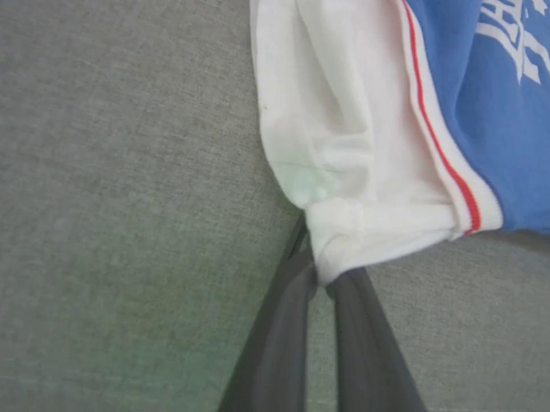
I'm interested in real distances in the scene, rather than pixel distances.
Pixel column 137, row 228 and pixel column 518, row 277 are 7 inches apart.
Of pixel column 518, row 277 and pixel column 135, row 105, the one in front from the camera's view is pixel column 135, row 105.
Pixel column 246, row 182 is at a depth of 4 inches.
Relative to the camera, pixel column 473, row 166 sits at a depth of 4 inches.
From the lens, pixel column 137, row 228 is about 4 inches away.
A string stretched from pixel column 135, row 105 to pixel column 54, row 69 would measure 1 inch.
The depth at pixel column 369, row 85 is 4 inches.
